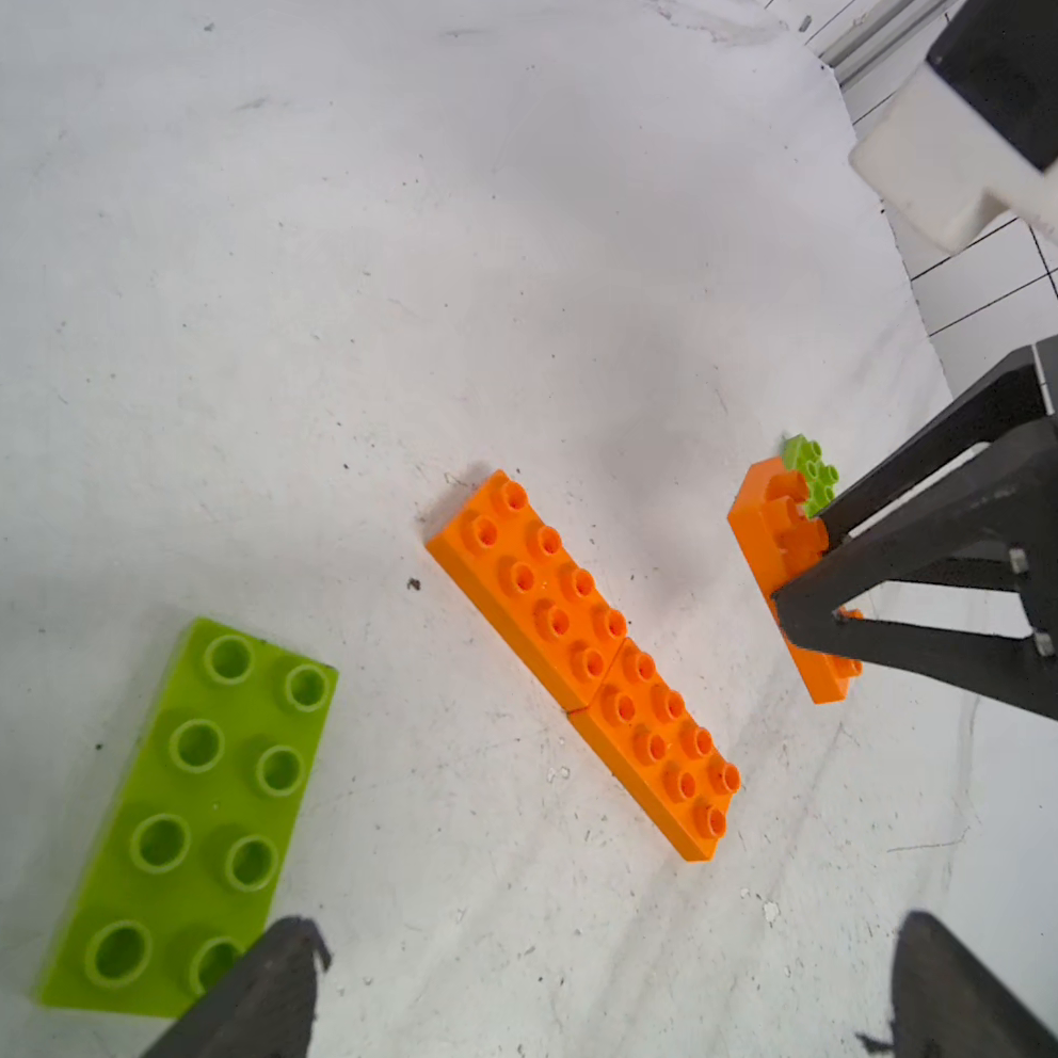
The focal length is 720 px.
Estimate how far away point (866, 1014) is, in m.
0.271
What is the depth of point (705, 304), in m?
0.354
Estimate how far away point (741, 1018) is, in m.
0.225
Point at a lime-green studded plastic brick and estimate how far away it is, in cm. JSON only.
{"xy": [181, 882], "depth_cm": 12.6}
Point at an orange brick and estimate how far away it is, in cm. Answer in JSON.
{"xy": [530, 589], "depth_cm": 19.9}
